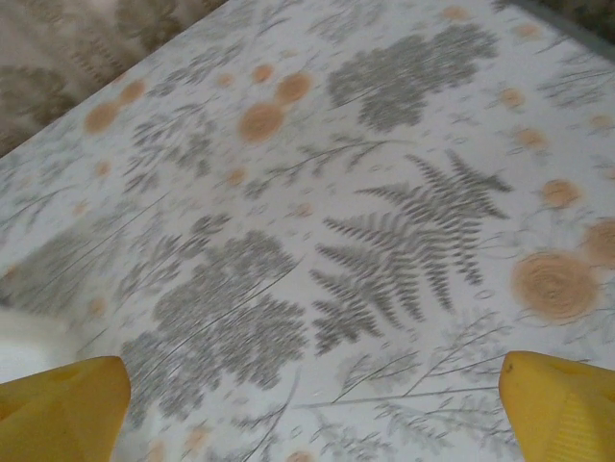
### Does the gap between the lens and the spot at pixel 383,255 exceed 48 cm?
no

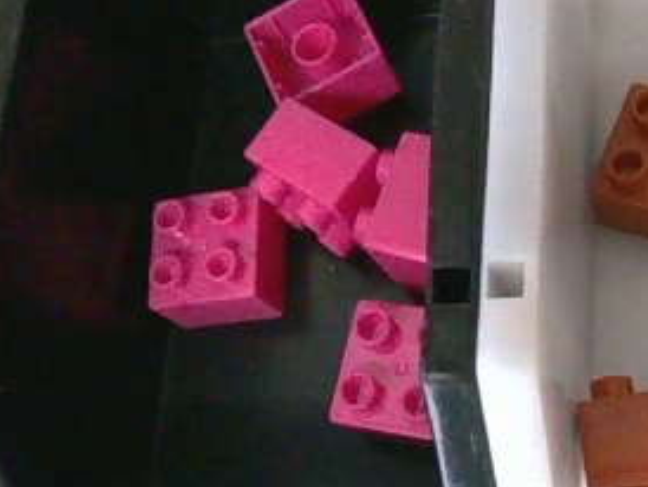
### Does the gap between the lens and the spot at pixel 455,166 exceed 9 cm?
yes

